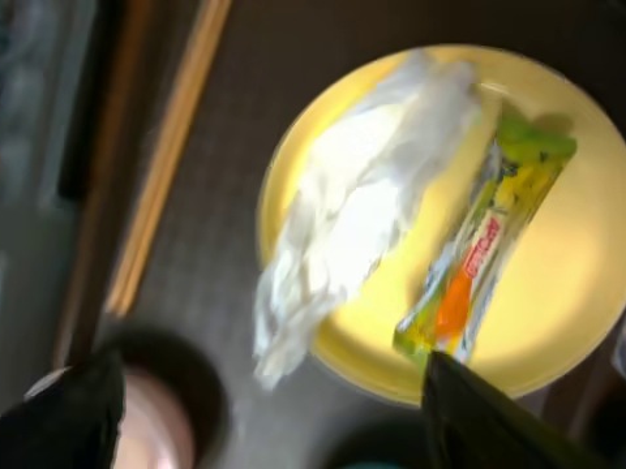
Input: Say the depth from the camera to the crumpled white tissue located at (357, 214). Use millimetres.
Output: 251 mm
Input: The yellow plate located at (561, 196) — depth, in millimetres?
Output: 229 mm
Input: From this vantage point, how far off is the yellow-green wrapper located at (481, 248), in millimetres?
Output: 233 mm
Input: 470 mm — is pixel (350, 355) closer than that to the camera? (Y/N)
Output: Y
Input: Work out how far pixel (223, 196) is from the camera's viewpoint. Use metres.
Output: 0.268 m
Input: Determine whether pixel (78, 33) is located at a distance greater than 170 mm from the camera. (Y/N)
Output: Y
